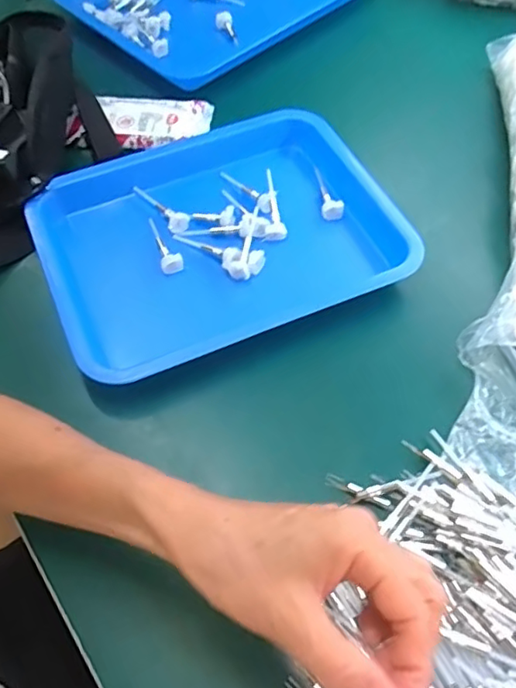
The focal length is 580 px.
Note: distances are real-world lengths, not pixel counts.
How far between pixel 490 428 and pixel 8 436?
0.311 m

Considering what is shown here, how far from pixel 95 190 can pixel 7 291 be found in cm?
11.9

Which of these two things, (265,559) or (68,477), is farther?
(68,477)

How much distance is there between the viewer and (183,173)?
0.546m

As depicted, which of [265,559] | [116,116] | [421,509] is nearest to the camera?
[265,559]

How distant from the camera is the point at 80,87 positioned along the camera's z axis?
575 mm

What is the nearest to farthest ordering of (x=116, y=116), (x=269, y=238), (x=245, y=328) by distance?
(x=245, y=328) < (x=269, y=238) < (x=116, y=116)

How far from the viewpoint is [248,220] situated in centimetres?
50.0

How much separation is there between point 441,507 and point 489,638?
7.8cm

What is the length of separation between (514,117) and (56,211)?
0.420 m

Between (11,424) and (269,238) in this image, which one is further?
(269,238)

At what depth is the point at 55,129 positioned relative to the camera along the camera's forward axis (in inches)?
21.85

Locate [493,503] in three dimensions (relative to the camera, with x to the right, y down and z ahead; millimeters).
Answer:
(152, 104, 372)

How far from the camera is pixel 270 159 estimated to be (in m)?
0.569

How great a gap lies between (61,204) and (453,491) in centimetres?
39.4

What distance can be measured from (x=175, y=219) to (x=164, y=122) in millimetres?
135

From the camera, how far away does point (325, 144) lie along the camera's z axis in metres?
0.538

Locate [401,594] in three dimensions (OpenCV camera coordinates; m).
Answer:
(0.059, 0.104, 0.234)

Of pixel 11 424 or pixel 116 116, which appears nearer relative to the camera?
pixel 11 424

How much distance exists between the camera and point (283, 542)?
9.42 inches

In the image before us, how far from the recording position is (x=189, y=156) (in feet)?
1.777

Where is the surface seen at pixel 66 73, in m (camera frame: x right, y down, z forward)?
(-0.182, -0.254, 0.555)

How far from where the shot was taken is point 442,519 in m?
0.363
